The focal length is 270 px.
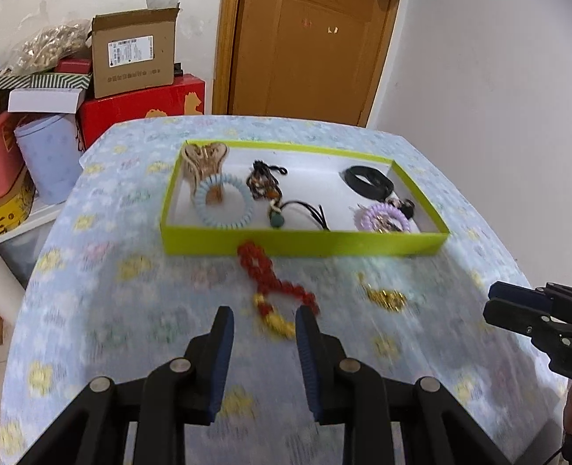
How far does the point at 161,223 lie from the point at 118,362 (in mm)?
105

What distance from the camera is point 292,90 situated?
1059 mm

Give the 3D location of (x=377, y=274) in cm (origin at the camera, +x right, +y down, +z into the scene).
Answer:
(8.4, 3.7, 23.4)

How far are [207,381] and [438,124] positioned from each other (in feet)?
4.733

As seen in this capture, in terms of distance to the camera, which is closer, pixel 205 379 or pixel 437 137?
pixel 205 379

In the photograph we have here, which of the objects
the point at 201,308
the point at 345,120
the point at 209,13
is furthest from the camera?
the point at 345,120

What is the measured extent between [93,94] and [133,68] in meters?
0.142

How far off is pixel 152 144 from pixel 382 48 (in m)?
1.342

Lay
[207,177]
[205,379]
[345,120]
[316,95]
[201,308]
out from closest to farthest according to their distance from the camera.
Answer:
[205,379]
[201,308]
[207,177]
[316,95]
[345,120]

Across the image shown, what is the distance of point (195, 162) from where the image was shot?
0.774ft

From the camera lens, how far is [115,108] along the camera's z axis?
597 millimetres

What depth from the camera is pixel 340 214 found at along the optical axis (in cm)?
28.5

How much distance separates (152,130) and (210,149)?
19.9 centimetres

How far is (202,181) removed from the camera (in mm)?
224

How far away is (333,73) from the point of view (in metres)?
1.101

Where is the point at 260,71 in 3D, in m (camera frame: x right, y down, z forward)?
(-0.086, -0.629, 0.917)

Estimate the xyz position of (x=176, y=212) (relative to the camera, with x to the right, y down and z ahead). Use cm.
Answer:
(-10.2, -1.9, 24.0)

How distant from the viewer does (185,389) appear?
0.218 feet

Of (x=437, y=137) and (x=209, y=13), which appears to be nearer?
(x=209, y=13)

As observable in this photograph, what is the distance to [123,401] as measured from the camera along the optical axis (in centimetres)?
5.8

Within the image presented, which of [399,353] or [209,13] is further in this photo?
[209,13]

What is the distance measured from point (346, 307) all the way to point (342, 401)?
0.140m

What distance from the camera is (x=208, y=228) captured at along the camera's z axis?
19.2cm
